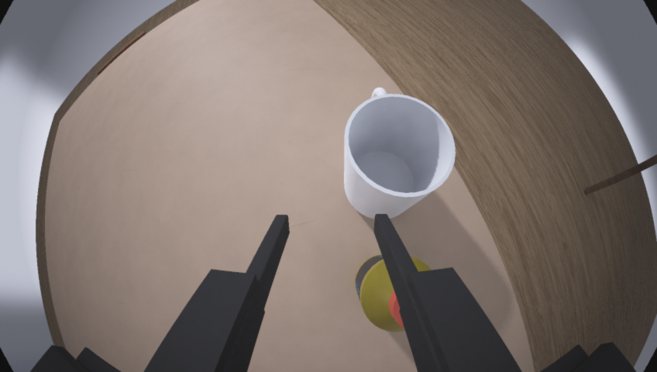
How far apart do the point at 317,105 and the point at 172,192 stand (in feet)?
0.84

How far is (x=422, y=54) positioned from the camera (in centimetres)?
147.2

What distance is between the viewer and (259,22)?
39.2 cm

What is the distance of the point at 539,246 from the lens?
101.1 cm

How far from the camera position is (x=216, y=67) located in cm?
35.9

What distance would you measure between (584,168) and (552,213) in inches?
32.47

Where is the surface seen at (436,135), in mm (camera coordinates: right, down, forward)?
(97, -45, 185)

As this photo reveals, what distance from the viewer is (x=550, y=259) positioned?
973 millimetres

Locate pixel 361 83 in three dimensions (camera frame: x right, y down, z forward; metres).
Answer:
(0.050, -0.157, 0.321)

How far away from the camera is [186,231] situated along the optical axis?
0.27 m

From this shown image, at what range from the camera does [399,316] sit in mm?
114

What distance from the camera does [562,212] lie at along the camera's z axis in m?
1.05

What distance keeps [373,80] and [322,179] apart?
0.585 feet

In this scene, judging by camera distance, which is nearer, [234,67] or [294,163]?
[294,163]

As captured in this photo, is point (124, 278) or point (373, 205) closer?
point (373, 205)

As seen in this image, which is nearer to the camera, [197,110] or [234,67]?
[197,110]

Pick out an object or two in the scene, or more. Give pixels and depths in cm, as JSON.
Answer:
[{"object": "bottle", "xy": [380, 293], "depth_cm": 14.0}, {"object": "mug", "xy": [394, 153], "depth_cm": 27.8}]

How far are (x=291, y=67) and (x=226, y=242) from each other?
11.40 inches
